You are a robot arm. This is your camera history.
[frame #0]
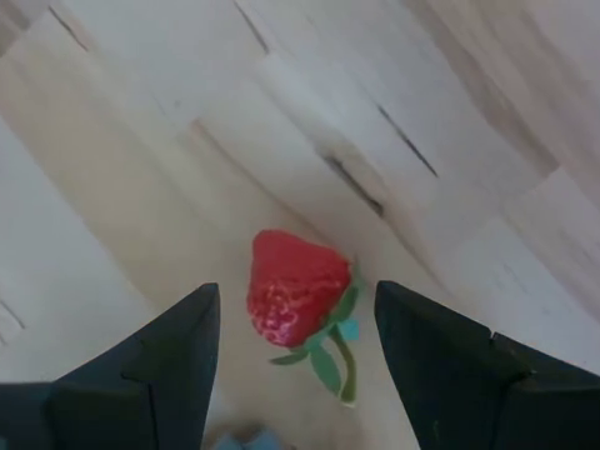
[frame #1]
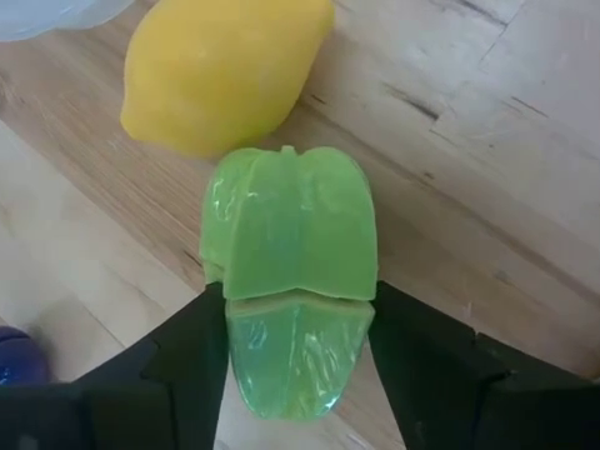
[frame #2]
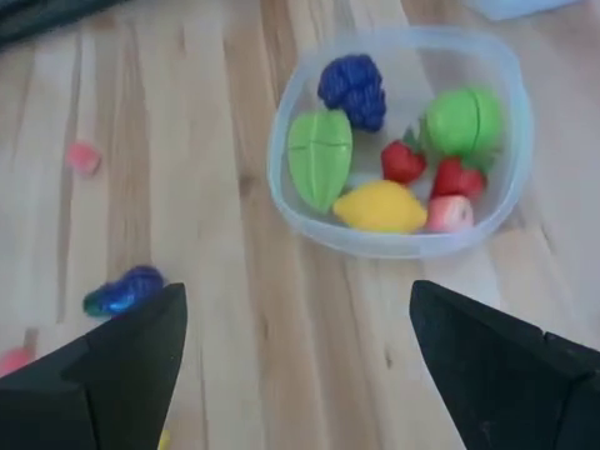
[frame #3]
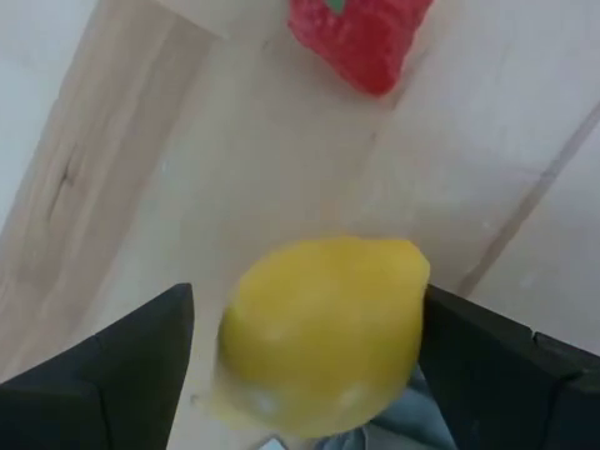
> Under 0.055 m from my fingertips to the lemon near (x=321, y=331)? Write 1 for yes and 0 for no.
1
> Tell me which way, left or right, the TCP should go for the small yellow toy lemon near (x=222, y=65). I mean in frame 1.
Left.
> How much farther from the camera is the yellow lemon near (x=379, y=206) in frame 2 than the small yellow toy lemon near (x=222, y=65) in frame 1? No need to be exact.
0.17 m.
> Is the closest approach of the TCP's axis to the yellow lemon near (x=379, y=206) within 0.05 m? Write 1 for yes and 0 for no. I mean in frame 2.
0
